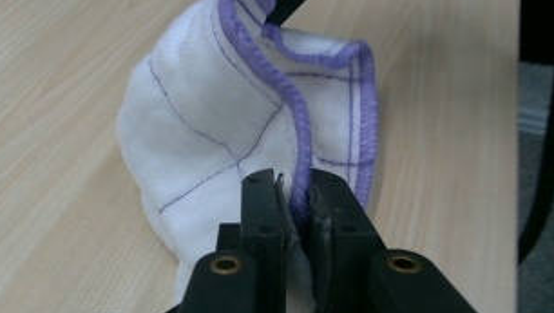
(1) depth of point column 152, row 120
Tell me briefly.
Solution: Measured from the camera, point column 152, row 120 is 156 mm away.
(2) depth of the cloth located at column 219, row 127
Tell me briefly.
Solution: Measured from the camera, the cloth located at column 219, row 127 is 147 mm away.
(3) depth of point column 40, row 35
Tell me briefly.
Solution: Measured from the camera, point column 40, row 35 is 259 mm away.
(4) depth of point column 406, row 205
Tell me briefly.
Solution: Measured from the camera, point column 406, row 205 is 178 mm away.
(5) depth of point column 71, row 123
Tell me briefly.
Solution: Measured from the camera, point column 71, row 123 is 208 mm away.
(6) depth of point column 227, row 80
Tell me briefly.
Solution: Measured from the camera, point column 227, row 80 is 144 mm away.
